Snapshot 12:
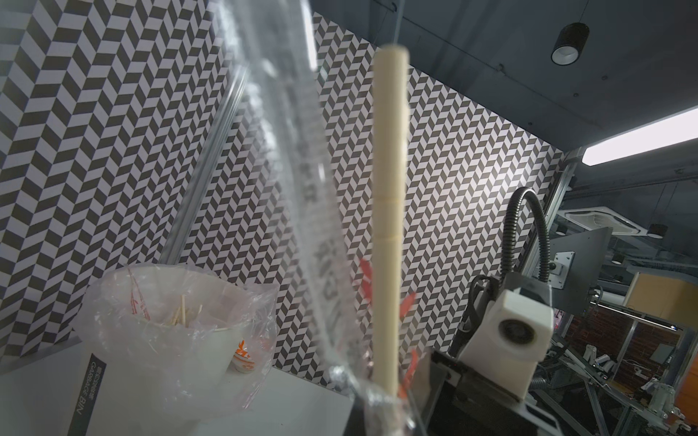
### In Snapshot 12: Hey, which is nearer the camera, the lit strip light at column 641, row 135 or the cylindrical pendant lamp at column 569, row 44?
the lit strip light

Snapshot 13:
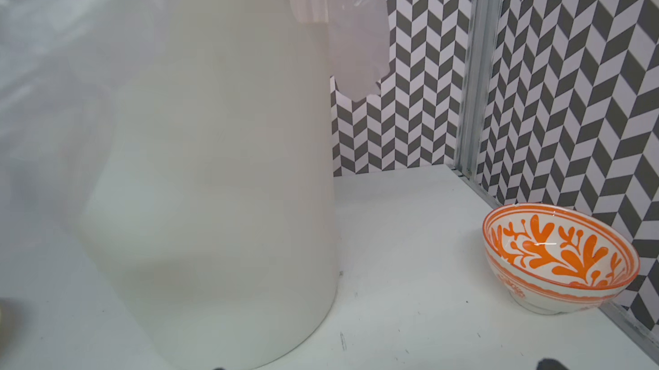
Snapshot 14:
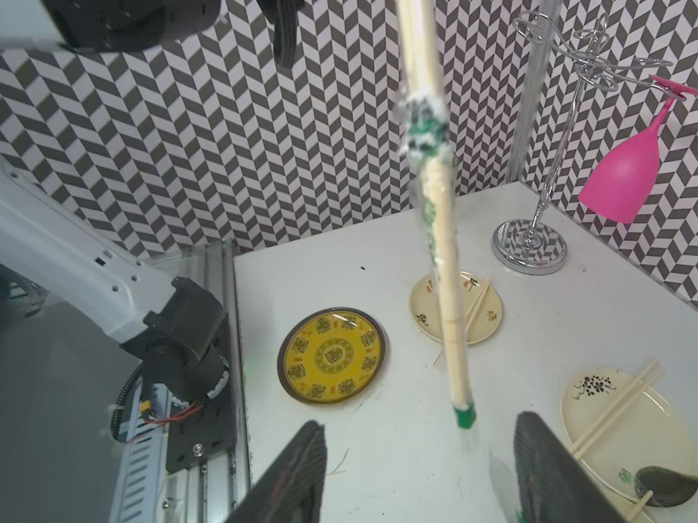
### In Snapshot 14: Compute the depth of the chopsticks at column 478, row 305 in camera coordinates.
55.6 centimetres

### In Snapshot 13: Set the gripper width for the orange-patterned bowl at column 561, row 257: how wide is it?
12.0 centimetres

